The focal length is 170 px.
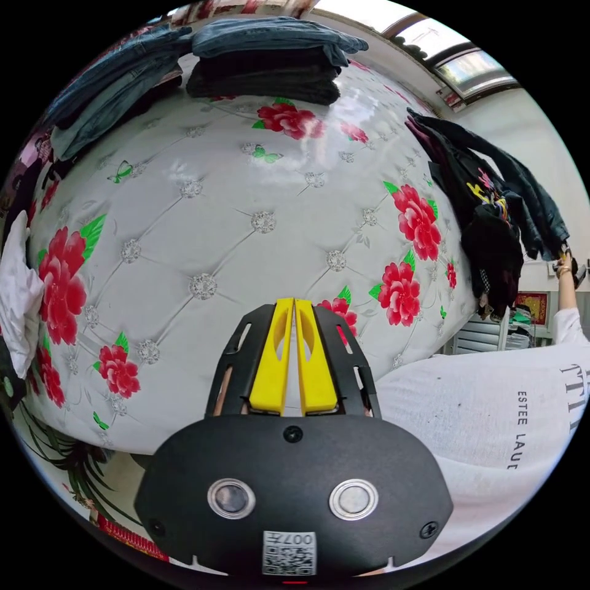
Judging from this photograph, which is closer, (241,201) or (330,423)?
(330,423)

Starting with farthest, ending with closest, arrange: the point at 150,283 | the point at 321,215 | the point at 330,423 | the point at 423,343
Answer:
the point at 423,343
the point at 321,215
the point at 150,283
the point at 330,423

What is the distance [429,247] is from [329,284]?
0.369 meters

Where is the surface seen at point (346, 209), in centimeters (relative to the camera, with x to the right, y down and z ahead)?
(10.0, -18.4, 31.4)

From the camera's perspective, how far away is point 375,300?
332 millimetres

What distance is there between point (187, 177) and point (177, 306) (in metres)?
0.222

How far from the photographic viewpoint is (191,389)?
0.222m

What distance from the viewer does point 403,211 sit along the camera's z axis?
372mm

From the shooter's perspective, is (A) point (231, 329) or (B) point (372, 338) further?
(B) point (372, 338)

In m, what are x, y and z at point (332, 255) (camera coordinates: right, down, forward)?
(0.064, -0.081, 0.301)

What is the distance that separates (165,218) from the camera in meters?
0.210

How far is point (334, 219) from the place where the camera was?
0.303m

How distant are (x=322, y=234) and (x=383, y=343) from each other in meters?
0.256

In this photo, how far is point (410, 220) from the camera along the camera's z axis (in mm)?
379

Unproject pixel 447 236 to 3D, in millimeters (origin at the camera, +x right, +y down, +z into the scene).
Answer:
(534, -229, 452)

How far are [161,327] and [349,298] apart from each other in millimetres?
319

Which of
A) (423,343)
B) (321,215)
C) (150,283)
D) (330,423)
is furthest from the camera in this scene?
(423,343)

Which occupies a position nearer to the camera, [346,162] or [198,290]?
[198,290]

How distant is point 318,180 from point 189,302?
12.62 inches

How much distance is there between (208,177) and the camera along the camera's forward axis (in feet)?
0.750

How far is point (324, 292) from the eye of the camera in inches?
11.62

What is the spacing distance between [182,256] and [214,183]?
13.6 centimetres

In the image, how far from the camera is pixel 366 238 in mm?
327
